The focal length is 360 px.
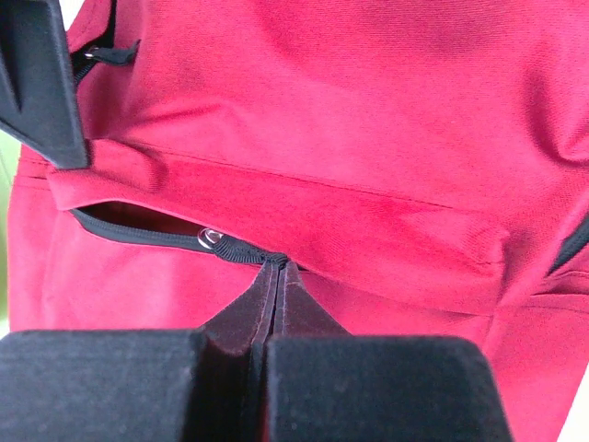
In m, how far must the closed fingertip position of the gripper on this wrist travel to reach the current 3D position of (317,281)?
0.049

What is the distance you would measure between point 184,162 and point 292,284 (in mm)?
122

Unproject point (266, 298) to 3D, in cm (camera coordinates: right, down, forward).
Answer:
(-0.9, 2.1, 10.2)

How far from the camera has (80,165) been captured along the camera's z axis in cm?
18.6

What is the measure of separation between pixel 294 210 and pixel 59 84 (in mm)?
123

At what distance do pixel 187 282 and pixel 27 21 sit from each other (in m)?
0.137

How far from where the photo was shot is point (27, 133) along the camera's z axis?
16.7 cm

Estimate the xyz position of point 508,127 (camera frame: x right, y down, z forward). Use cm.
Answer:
(9.8, -4.5, 16.5)

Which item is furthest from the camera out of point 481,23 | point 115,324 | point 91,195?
point 115,324

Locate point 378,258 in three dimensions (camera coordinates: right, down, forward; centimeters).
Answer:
(3.9, 1.6, 17.3)

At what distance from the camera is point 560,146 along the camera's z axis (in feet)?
0.520

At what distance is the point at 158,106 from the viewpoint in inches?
7.97

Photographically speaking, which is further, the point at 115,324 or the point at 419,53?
the point at 115,324

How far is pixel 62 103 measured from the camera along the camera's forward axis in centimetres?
16.6

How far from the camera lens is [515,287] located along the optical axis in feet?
0.556

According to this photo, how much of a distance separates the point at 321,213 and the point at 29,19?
0.486 ft

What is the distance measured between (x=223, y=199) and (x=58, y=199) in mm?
81

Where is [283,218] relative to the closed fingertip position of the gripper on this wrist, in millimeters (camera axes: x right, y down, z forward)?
(0, -22, 36)

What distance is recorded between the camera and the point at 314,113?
187 mm

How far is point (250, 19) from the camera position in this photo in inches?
6.91

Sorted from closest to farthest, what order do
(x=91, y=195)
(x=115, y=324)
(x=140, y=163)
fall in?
(x=91, y=195), (x=140, y=163), (x=115, y=324)

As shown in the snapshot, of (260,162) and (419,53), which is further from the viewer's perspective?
(260,162)

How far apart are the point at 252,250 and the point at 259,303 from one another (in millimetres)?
82

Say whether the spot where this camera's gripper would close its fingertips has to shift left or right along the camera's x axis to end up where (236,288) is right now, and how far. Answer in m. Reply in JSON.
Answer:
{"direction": "left", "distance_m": 0.028}

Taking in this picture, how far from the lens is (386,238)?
177mm

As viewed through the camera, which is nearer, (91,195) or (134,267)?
(91,195)

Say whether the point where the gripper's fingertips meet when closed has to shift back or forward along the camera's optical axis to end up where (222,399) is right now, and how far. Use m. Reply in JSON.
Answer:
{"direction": "back", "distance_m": 0.101}
